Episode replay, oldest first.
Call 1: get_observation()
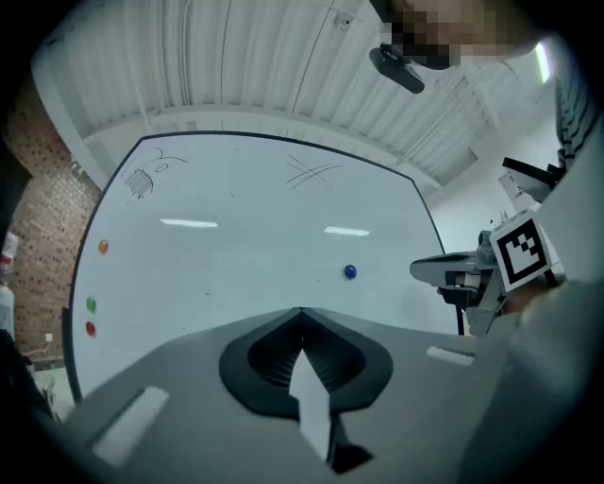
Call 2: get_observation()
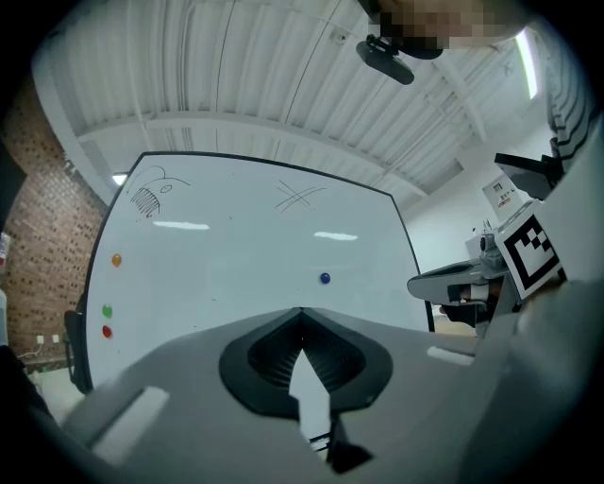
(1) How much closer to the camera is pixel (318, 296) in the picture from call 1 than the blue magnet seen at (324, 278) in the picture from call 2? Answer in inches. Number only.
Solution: 4.8
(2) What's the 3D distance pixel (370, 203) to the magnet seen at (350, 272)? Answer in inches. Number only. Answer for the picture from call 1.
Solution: 9.6
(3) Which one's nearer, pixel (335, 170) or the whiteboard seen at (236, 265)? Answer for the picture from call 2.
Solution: whiteboard seen at (236, 265)
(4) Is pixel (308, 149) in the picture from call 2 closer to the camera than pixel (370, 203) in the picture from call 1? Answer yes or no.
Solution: no
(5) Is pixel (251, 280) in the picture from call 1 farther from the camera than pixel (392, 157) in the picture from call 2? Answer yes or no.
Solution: no
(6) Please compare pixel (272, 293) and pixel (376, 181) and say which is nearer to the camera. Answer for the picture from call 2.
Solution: pixel (272, 293)
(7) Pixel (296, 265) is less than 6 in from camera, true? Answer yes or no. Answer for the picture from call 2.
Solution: no
